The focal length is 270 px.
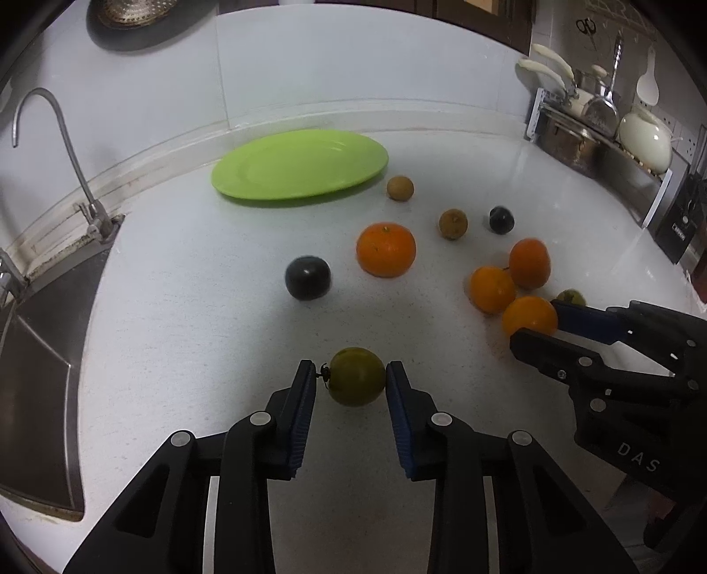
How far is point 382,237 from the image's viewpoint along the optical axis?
173 millimetres

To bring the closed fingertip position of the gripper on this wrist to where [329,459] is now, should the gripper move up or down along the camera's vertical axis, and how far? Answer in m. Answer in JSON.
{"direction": "down", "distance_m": 0.044}

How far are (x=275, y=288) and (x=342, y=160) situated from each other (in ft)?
0.70

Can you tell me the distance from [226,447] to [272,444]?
0.55 inches

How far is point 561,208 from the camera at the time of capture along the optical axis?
11.33 inches

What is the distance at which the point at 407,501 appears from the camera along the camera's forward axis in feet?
0.34

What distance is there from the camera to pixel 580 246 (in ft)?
0.77

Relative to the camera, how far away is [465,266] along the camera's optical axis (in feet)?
0.66

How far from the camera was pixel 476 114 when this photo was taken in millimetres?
446

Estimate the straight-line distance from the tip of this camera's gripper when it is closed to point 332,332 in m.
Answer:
0.04

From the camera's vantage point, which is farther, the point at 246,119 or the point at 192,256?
the point at 246,119

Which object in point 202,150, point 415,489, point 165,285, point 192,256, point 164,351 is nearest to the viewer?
point 415,489

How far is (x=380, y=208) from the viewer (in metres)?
0.25

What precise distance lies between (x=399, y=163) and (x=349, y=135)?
0.297 ft

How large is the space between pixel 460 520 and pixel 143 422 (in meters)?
0.17

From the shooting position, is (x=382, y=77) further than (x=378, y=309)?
Yes

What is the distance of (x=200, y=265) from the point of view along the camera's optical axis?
201 millimetres

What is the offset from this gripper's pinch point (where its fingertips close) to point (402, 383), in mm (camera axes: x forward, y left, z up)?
(-34, -20, 4)

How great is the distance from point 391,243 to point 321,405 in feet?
0.36

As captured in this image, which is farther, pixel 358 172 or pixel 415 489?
pixel 358 172

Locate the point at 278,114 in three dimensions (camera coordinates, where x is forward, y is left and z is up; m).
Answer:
(0.344, 0.114, 0.294)

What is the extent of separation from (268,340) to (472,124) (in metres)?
0.60

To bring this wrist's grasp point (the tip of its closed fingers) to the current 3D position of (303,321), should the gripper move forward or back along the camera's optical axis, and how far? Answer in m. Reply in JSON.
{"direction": "forward", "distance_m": 0.038}

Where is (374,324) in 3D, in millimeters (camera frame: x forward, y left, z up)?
(168, -15, -15)

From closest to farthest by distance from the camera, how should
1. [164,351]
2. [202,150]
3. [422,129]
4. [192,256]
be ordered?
[164,351] < [192,256] < [202,150] < [422,129]

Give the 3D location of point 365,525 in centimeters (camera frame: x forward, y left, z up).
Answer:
(9.6, -0.7, -10.7)

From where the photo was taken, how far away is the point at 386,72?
33.9cm
